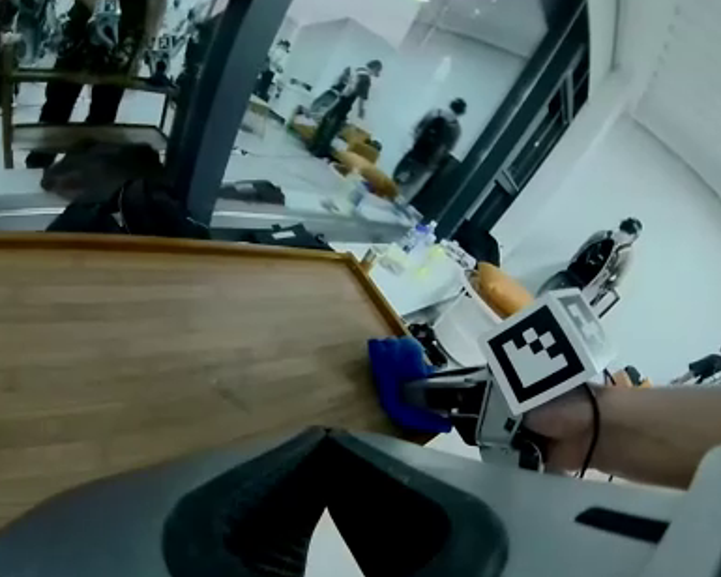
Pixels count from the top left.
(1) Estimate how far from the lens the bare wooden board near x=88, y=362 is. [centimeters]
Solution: ~15.5 cm.
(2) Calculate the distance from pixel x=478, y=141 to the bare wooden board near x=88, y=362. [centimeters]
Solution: ~206.1 cm.
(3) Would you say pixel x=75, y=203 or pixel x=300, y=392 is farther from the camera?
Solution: Pixel x=75, y=203.
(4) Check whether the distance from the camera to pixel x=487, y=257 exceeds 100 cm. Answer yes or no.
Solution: Yes.
